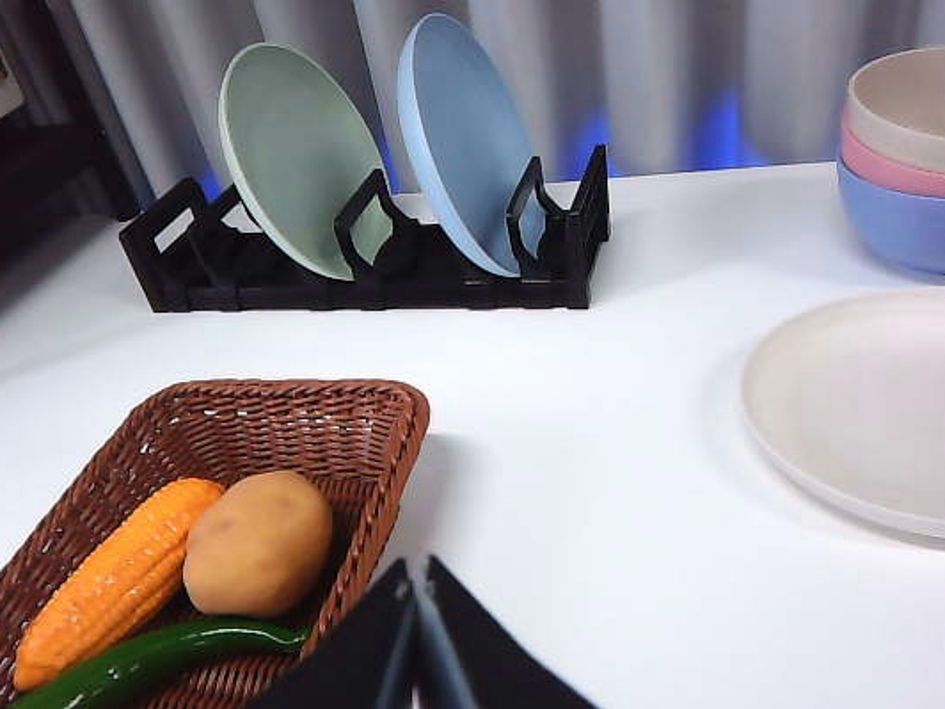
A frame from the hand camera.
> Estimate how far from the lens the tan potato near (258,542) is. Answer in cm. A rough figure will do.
38 centimetres
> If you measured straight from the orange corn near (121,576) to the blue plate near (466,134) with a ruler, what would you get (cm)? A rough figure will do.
42 centimetres
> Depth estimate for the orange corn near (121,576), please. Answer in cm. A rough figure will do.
40 centimetres
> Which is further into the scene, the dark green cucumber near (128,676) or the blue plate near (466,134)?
the blue plate
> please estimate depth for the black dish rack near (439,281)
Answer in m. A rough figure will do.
0.64 metres
